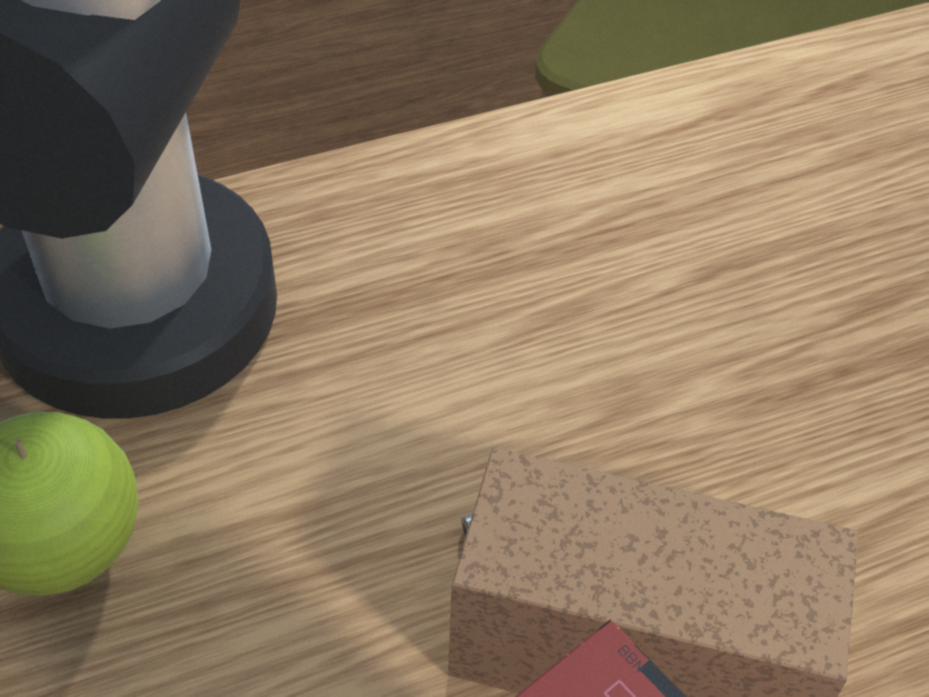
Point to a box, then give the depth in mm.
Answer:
(653, 578), 474 mm

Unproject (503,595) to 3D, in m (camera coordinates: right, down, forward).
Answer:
(0.014, 0.088, 0.469)

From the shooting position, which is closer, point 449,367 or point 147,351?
point 147,351

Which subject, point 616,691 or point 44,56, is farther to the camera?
point 44,56

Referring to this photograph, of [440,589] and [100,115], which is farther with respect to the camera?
[440,589]

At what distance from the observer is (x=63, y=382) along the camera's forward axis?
22.98 inches

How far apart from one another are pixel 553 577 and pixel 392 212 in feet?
0.91

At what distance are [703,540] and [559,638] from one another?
6.4 cm

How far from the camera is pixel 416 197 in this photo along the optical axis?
0.70 m

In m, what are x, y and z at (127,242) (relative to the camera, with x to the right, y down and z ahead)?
(-0.143, -0.045, 0.556)

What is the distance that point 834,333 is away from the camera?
0.65 meters

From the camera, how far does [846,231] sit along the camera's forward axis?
0.69 meters

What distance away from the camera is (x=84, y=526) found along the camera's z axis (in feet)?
1.68

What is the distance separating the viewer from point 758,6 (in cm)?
140.8

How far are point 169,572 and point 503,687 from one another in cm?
15.1

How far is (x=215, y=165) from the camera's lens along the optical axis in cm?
189.0

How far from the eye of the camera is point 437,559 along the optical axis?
566 mm

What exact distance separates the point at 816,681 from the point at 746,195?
32.0 centimetres
